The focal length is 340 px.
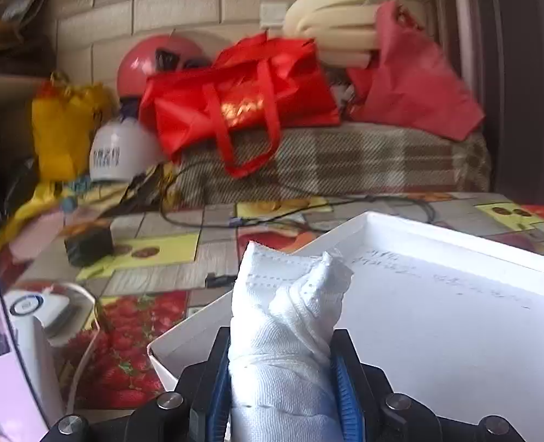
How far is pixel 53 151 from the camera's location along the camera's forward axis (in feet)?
2.262

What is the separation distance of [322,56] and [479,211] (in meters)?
0.522

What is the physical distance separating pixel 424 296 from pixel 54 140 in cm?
82.1

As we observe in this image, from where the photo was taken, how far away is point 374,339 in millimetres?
234

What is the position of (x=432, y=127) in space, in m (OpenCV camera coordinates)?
(0.347, -0.212, 0.659)

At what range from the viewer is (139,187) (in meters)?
0.729

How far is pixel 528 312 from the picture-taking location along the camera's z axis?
0.785ft

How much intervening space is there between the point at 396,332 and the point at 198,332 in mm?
151

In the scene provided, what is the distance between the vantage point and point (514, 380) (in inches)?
6.74

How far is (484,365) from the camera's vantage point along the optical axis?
0.628 ft

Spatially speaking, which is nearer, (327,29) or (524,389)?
(524,389)

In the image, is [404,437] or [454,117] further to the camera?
[454,117]

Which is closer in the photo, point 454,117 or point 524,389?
point 524,389

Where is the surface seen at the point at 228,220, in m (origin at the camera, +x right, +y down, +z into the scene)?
(-0.067, -0.001, 0.515)

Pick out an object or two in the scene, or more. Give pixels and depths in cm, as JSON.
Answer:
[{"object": "rolled white face mask", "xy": [286, 339], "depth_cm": 8.8}, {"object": "open white box", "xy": [466, 334], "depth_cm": 22.7}, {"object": "fruit-patterned tablecloth", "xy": [155, 252], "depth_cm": 42.9}]

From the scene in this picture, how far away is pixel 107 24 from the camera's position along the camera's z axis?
83.2cm

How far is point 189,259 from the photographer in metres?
0.401

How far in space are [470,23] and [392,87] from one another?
1.249 ft
